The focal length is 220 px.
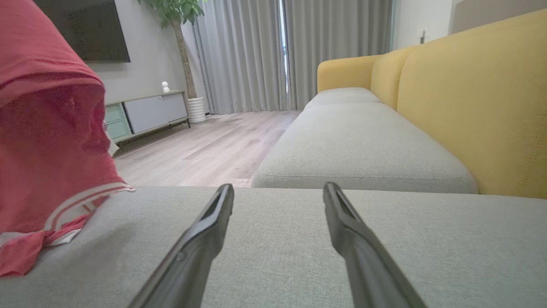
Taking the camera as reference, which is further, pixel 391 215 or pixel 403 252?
pixel 391 215

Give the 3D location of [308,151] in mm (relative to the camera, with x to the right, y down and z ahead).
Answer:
(104, -7, 658)

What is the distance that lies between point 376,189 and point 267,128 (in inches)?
83.77

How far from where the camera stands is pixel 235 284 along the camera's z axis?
0.710 feet

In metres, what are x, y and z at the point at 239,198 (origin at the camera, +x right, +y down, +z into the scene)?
(-0.061, 0.081, 0.399)

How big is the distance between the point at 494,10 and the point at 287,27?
2.796m

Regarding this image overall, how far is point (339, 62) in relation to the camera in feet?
8.542

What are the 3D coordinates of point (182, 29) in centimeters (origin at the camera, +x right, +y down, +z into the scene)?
(-136.2, -186.1, 344.3)

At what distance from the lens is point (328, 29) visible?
10.582 ft

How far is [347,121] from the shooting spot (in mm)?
952

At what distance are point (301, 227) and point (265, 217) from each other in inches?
2.36

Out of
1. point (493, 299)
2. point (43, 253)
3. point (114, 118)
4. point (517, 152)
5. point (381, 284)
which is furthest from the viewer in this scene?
point (114, 118)

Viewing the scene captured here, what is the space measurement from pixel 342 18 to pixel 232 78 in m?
1.860

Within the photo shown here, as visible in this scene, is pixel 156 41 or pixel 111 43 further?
pixel 156 41

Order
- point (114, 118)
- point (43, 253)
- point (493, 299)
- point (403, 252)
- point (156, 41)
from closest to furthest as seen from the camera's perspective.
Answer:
point (493, 299)
point (403, 252)
point (43, 253)
point (114, 118)
point (156, 41)

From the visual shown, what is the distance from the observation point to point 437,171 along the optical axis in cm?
50.9

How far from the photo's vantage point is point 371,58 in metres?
2.481

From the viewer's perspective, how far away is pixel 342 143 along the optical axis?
2.226ft

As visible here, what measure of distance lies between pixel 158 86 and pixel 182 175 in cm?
199.1

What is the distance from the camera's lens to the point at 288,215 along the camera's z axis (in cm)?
32.6

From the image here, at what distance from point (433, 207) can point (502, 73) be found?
398mm

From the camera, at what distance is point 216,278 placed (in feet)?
0.743

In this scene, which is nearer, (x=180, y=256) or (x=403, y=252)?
(x=180, y=256)
